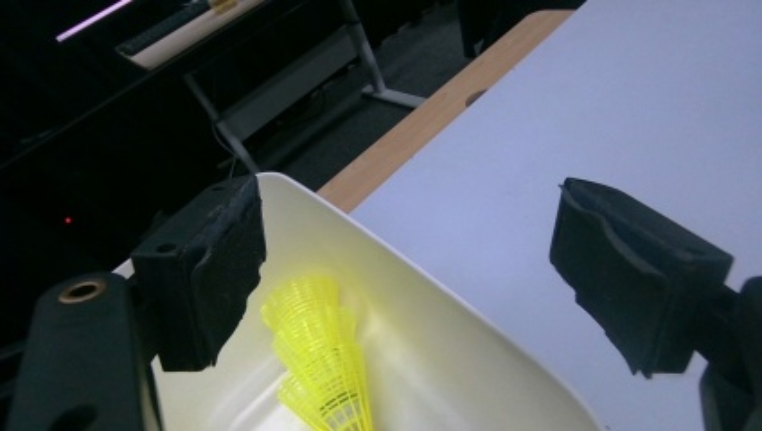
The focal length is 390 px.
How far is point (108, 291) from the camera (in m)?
0.066
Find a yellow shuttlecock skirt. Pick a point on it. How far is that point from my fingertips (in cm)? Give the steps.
Where the fingertips would meet: at (398, 198), depth ≈ 10.8 cm
Yellow shuttlecock skirt: at (324, 388), depth ≈ 25.8 cm
Forward = object depth - fingertip depth = 25.8 - 10.8 = 15.0 cm
Right of the fingertips ≈ -4.2 cm
Down from the fingertips ≈ 11.9 cm
Distance = √(forward² + right² + down²) = √(15.0² + (-4.2)² + 11.9²) = 19.6 cm
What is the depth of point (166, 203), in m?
1.602
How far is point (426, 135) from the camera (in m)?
0.511
